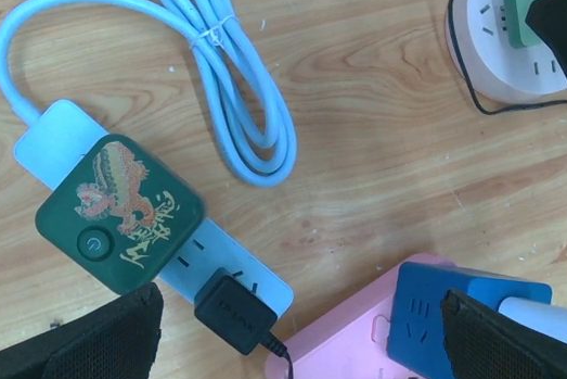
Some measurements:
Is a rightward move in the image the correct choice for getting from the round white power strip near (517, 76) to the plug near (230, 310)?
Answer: No
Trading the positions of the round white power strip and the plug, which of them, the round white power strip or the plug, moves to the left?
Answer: The round white power strip
